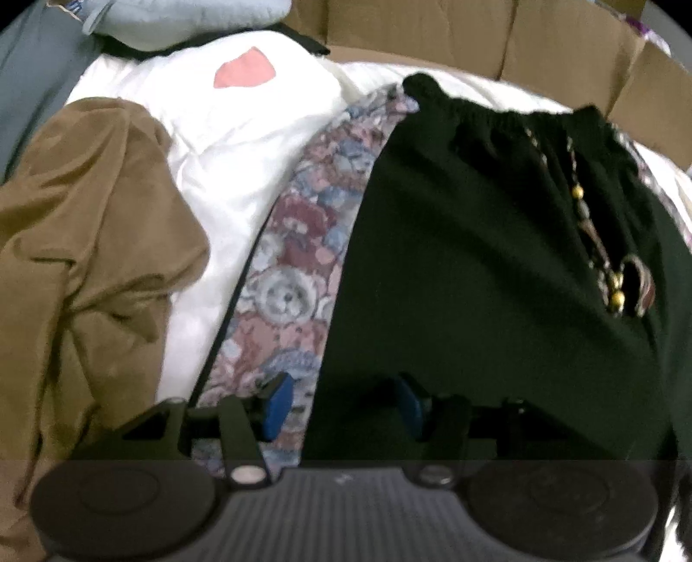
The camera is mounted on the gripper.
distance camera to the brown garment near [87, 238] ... 13.2 cm
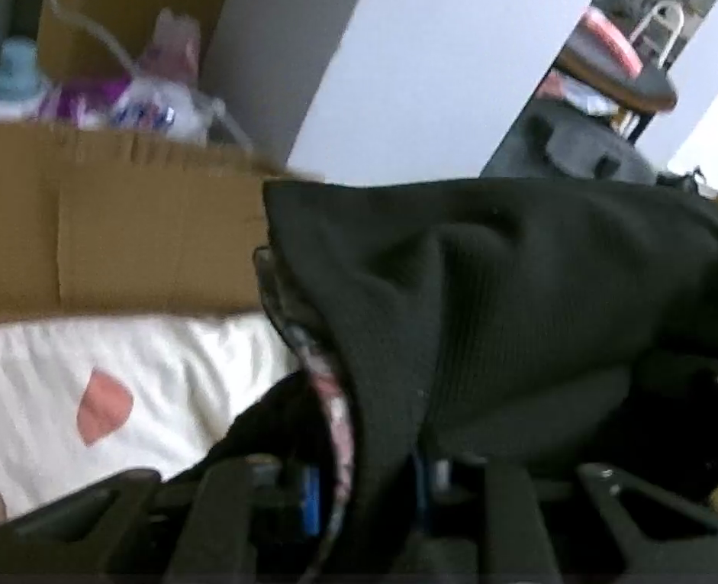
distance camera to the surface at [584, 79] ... 73.1 cm
